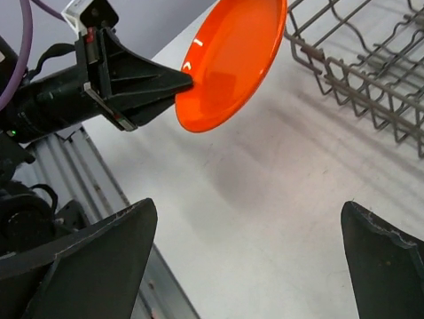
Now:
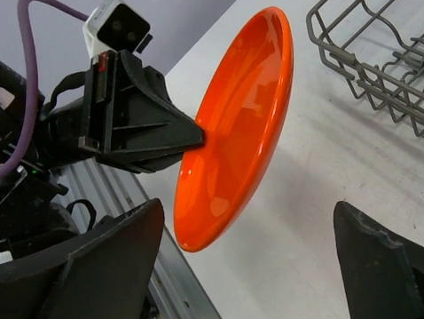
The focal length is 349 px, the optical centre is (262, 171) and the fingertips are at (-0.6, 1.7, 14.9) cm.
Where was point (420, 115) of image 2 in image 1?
[382, 109]
